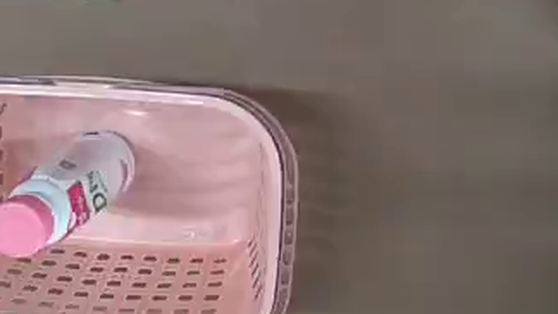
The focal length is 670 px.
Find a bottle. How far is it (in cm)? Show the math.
Location: (71, 188)
Opposite edges: (39, 166), (82, 223)
Size in pixels = √((82 - 39)² + (223 - 166)²) = 71 px
True size ≈ 5.3 cm
Distance from the camera = focal length · true size / size in pixels = 670 · 5.3 / 71 = 50.0 cm
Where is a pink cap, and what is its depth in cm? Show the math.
Location: (21, 223)
Opposite edges: (9, 201), (34, 252)
Size in pixels = √((34 - 9)² + (252 - 201)²) = 57 px
True size ≈ 3.7 cm
Distance from the camera = focal length · true size / size in pixels = 670 · 3.7 / 57 = 43.5 cm
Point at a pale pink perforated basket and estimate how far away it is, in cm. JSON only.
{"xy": [178, 271], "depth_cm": 60.6}
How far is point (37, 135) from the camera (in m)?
0.630
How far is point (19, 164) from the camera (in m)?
0.634
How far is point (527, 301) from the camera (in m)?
0.656
